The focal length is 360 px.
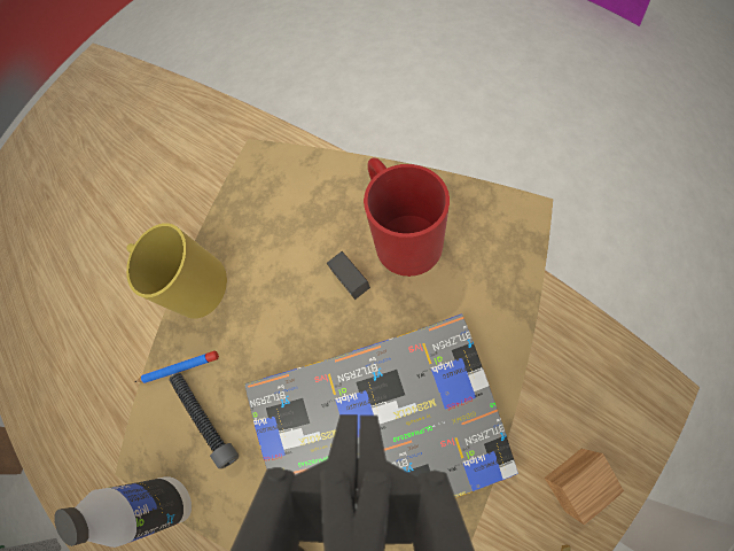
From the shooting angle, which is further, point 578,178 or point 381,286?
point 578,178

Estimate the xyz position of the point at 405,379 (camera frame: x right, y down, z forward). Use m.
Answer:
(0.032, 0.085, 0.289)

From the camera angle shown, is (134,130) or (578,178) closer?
(134,130)

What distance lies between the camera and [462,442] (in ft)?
0.872

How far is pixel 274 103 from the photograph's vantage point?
1.537 meters

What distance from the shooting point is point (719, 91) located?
1.297 meters

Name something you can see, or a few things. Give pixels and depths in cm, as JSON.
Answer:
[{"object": "block", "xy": [349, 274], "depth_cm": 32.7}, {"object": "bottle", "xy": [124, 512], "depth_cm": 20.2}, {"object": "mug", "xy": [406, 211], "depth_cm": 35.2}, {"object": "box", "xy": [410, 402], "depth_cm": 28.3}, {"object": "bolt", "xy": [203, 424], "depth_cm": 30.1}, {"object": "pen", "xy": [179, 367], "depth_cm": 33.1}]

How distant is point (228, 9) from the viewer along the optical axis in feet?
6.594

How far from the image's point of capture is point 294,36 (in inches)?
68.12

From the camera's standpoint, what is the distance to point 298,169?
1.318 feet

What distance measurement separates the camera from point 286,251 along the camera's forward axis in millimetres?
368

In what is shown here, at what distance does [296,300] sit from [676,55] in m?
2.714

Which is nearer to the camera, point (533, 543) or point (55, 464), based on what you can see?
point (533, 543)

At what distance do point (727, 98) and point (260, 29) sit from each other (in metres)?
3.001

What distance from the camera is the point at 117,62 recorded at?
60.2cm

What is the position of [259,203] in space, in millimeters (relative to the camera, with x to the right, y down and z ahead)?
(-121, -81, 393)

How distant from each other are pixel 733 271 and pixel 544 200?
151.1 centimetres

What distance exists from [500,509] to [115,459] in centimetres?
41.3
